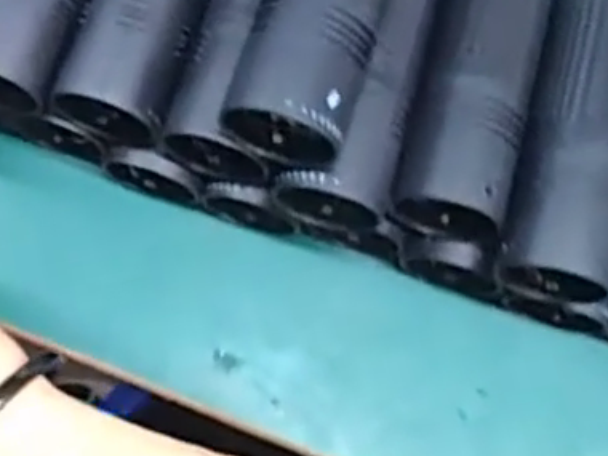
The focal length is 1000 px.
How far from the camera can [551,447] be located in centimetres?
54.4

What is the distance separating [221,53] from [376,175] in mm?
92

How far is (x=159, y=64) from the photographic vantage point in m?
0.468

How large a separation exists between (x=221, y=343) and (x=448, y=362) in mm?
123

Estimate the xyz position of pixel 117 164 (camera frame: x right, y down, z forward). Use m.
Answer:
(-0.097, -0.033, 0.516)

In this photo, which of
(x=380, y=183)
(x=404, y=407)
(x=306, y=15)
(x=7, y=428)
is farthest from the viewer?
(x=404, y=407)

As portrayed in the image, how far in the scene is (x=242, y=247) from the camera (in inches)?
21.79

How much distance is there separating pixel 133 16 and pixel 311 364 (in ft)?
0.688

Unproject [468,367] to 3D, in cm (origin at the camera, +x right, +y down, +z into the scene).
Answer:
(8.8, 7.5, 54.8)

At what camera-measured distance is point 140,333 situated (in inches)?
21.12

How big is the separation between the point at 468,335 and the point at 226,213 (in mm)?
147

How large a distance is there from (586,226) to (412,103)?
0.098m

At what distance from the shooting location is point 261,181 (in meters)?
0.502

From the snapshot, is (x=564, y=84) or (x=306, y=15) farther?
(x=564, y=84)

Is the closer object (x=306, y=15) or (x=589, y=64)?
(x=306, y=15)

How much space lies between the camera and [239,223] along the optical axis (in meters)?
0.549

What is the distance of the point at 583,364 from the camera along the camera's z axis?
562 millimetres

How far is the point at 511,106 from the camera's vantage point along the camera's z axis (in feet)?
1.579

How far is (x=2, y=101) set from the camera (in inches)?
19.44

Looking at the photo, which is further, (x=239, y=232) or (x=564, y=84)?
(x=239, y=232)

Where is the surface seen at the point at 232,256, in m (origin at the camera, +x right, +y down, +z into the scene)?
(-0.039, 0.016, 0.552)

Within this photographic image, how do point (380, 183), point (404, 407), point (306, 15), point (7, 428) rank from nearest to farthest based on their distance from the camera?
point (7, 428)
point (306, 15)
point (380, 183)
point (404, 407)

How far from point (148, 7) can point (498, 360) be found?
0.868 feet
